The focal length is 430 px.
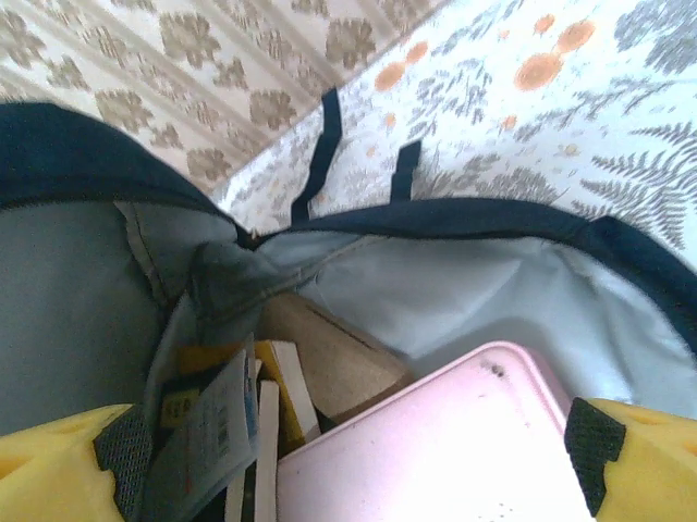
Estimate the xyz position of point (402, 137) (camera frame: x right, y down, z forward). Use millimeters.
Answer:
(54, -131, 451)

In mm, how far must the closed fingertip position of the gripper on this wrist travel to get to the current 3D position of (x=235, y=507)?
220

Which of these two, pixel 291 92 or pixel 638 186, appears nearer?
pixel 638 186

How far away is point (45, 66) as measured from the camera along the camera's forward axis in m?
0.504

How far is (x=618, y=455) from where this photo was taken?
77 millimetres

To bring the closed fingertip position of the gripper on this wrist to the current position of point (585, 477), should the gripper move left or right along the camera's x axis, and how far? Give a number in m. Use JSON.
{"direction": "right", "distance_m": 0.048}

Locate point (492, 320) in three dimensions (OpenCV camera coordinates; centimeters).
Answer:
(10.2, 4.3, 30.6)

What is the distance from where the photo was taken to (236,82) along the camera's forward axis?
55.9 cm

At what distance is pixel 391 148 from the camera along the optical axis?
17.88 inches

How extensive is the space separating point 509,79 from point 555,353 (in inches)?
10.12

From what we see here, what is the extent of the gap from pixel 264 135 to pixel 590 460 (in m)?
0.621

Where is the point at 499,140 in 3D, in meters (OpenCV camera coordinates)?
(0.130, -0.106, 0.374)

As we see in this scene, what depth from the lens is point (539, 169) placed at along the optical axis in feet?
1.117

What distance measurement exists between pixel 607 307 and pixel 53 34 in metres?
0.612

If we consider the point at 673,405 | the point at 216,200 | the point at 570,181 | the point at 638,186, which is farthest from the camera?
the point at 216,200

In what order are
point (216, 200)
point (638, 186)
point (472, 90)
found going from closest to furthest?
point (638, 186) → point (472, 90) → point (216, 200)

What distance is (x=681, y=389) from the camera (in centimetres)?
23.2

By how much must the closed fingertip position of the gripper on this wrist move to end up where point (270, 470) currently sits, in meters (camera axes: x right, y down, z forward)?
(-0.055, 0.103, 0.185)

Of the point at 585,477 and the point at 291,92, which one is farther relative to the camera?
the point at 291,92

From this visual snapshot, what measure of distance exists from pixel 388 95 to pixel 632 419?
46.8 centimetres

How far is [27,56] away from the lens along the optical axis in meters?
0.491

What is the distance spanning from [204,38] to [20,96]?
24.7cm

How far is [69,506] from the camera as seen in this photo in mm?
70

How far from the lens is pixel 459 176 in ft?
1.268

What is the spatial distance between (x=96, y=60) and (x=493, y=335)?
0.545 meters

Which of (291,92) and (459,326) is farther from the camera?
(291,92)

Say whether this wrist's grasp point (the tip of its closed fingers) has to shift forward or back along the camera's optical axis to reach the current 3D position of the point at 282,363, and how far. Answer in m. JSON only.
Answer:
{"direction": "forward", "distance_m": 0.223}
